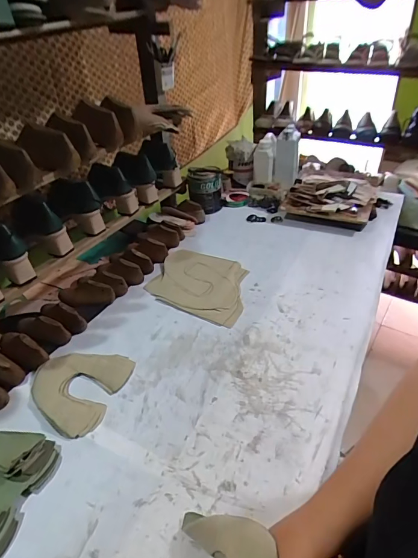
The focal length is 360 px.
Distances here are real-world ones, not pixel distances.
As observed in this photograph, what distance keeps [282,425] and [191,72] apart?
159.1 centimetres

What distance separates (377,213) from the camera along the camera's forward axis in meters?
1.155

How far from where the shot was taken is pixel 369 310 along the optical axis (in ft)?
2.717

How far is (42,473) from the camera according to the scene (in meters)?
0.555

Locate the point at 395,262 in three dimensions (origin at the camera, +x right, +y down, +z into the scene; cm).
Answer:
(82.0, -7.3, 160.3)

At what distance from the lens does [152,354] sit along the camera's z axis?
2.455 feet

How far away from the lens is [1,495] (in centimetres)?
53.7

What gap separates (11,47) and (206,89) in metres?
0.976

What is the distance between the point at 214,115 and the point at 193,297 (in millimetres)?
1317

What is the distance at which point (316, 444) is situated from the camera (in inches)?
22.85

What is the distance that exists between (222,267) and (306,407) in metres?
0.439

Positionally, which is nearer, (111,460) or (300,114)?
(111,460)

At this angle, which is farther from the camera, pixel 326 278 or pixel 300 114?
pixel 300 114

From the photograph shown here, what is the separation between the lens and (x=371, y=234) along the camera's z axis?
1059mm

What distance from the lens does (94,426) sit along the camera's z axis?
0.628 metres

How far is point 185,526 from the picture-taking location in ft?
1.600

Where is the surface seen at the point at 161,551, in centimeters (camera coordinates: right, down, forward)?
(-6.3, 35.8, 48.0)

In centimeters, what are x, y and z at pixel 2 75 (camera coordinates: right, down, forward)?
(-55.4, -54.6, 97.7)

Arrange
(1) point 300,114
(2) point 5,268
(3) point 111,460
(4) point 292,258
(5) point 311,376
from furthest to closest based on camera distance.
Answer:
1. (1) point 300,114
2. (4) point 292,258
3. (2) point 5,268
4. (5) point 311,376
5. (3) point 111,460

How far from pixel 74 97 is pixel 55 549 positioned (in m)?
1.181

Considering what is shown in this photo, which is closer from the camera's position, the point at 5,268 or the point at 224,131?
the point at 5,268

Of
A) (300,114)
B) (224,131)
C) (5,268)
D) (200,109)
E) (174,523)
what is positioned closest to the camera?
(174,523)

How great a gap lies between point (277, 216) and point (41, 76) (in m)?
0.815
